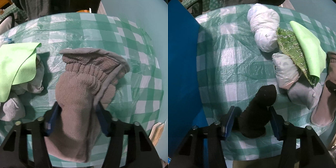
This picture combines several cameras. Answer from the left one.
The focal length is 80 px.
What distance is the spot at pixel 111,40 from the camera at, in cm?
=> The camera is 14.2 cm from the spot at pixel 111,40.
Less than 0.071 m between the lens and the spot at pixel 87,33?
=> nope
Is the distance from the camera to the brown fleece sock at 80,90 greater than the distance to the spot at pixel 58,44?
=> nope
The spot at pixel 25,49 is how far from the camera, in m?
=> The depth is 0.092 m.
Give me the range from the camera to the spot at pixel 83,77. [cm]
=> It's about 10.9 cm away.
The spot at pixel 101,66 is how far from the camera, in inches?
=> Depth: 4.4 in.
